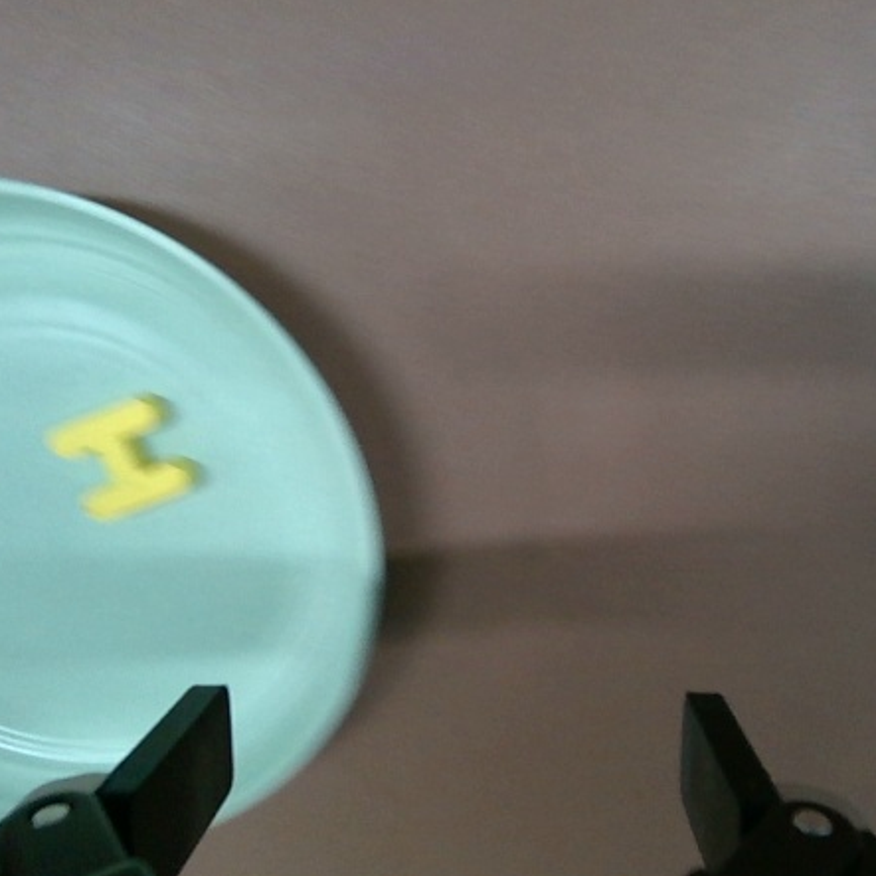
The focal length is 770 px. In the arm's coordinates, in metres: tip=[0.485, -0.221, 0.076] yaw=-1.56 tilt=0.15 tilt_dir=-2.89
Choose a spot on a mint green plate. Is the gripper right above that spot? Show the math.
Mint green plate: pixel (36, 629)
Where the gripper would land: (464, 572)
Gap right in the image ≈ -0.136 m
Gap up in the image ≈ -0.013 m
Image right, in the arm's axes = (cos(yaw), sin(yaw)) = (cos(-1.56), sin(-1.56)) = (0.011, -1.000)
Image up, in the arm's axes = (-sin(yaw), cos(yaw)) = (1.000, 0.011)
Move = gap right × image right + gap up × image up = -0.136 × (0.011, -1.000) + (-0.013) × (1.000, 0.011) = (-0.014, 0.136) m
New position = tip + move = (0.485, -0.221) + (-0.014, 0.136) = (0.471, -0.085) m
Distance to move = √((-0.014)² + 0.136²) = 0.137 m
Lined up (within 0.02 m)? 0.137 ≥ 0.02, so no
